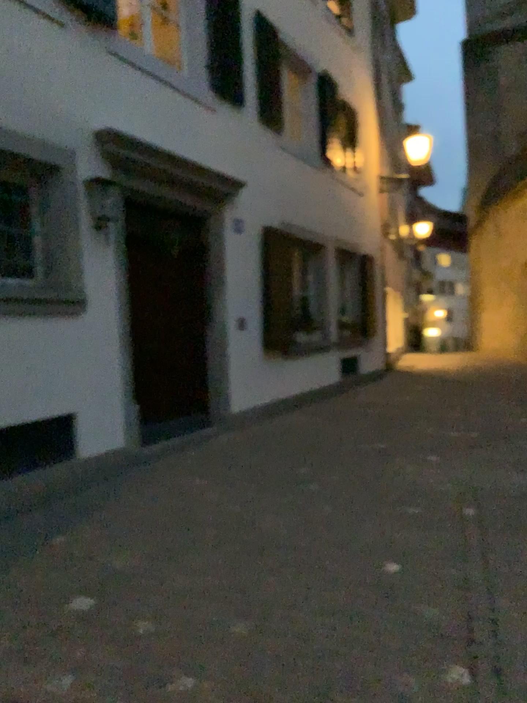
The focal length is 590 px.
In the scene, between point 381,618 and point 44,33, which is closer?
point 381,618

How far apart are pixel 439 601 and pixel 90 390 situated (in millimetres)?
2991

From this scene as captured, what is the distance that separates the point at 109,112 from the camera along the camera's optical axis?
4.74 m

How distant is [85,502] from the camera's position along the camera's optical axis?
163 inches

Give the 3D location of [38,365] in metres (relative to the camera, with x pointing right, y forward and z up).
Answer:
(-1.61, 4.26, -0.15)

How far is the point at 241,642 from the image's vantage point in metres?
2.43

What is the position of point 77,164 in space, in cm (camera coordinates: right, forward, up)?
(-142, 453, 137)

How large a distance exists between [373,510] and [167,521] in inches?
53.4

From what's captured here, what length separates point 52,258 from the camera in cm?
443

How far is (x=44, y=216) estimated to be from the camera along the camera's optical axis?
4.41 meters

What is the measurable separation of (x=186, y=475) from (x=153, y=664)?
8.18 ft

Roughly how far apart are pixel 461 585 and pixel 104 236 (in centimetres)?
352

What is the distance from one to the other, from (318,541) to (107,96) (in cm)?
371

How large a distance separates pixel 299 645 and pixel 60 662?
945mm

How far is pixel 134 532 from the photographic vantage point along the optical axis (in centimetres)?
359

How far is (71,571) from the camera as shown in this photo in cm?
311

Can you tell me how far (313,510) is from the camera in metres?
3.96

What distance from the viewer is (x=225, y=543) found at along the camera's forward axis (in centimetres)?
341

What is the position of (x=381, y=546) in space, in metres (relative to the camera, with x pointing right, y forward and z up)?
(0.68, 3.37, -1.15)
